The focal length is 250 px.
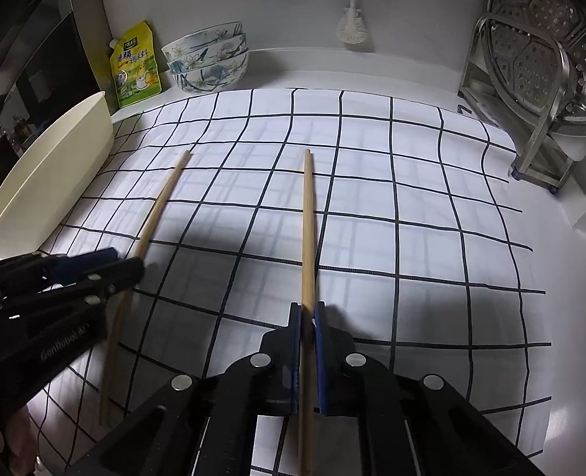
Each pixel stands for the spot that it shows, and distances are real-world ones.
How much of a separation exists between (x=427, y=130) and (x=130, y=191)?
0.925ft

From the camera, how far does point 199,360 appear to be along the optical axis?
114 mm

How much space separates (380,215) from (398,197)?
0.024m

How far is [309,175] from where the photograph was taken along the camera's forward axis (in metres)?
0.182

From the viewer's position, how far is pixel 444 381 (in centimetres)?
5.7

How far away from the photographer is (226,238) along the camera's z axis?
0.516 ft

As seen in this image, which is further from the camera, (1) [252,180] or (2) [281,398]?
(1) [252,180]

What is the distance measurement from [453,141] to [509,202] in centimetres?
7.5

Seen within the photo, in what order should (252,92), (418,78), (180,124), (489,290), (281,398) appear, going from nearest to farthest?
1. (281,398)
2. (489,290)
3. (252,92)
4. (180,124)
5. (418,78)

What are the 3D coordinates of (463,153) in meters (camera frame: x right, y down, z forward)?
(0.154, -0.082, 0.180)

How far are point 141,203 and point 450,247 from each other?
24.1 centimetres

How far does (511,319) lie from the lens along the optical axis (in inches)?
4.03

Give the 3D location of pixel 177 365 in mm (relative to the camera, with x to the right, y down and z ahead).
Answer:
(-65, 68, 113)

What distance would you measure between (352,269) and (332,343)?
2.25 inches

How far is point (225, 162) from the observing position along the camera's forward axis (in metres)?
0.204

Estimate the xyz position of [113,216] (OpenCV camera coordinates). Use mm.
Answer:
(-165, -22, 184)

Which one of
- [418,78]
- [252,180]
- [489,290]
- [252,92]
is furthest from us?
[418,78]

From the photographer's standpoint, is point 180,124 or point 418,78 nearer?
point 180,124

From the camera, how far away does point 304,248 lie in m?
0.146

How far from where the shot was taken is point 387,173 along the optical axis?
179 mm

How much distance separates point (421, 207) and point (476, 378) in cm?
11.8

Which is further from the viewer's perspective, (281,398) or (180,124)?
(180,124)

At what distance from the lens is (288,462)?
0.081m
